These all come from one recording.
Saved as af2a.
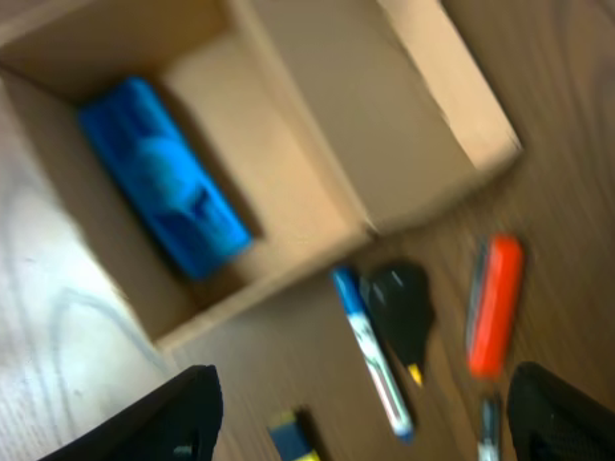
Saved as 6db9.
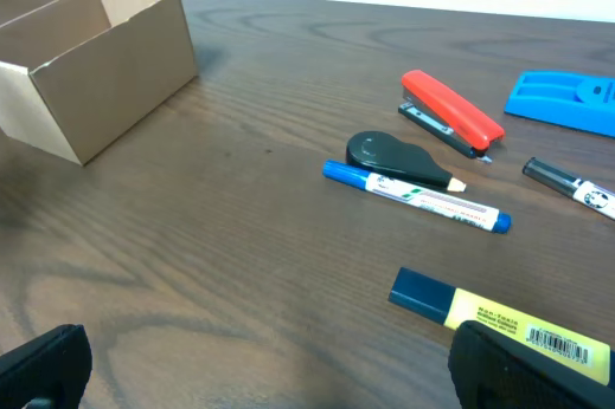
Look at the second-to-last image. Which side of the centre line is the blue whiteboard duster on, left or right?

left

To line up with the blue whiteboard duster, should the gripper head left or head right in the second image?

right

